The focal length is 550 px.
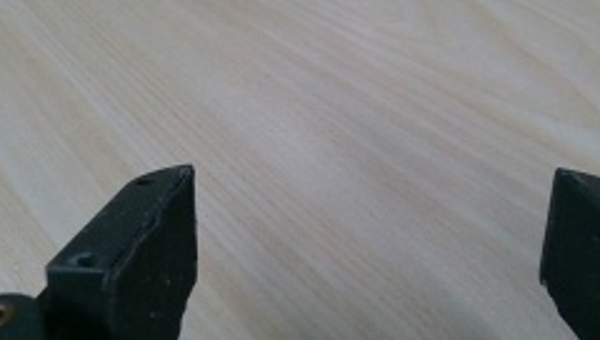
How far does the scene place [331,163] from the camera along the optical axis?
0.503 ft

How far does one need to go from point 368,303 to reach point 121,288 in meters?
0.077

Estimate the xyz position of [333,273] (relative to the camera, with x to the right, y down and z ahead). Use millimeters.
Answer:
(8, 26, 135)

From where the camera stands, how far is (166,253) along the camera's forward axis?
0.080m

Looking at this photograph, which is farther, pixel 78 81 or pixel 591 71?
pixel 78 81

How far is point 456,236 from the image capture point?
13.6 cm

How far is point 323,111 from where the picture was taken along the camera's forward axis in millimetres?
165

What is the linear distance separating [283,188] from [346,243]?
24 mm

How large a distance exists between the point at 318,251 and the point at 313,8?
9.4 centimetres

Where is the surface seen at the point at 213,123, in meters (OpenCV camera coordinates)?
(-0.026, -0.014, 0.166)

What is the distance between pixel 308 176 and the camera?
0.499 feet

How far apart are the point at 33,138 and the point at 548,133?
0.154 metres

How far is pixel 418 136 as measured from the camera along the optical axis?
6.12 inches

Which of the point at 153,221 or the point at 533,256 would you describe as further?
the point at 533,256

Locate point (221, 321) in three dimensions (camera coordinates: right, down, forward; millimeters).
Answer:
(-19, 36, 131)

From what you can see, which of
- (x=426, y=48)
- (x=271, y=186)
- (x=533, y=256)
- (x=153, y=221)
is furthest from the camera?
(x=426, y=48)

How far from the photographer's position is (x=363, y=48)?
0.178 meters

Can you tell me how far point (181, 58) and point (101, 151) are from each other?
42mm

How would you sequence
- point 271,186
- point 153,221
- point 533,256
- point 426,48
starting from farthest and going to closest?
1. point 426,48
2. point 271,186
3. point 533,256
4. point 153,221

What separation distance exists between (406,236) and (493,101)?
53 mm

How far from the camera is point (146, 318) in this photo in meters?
0.074

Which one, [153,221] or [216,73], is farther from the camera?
[216,73]

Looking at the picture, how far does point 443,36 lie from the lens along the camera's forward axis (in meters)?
0.176
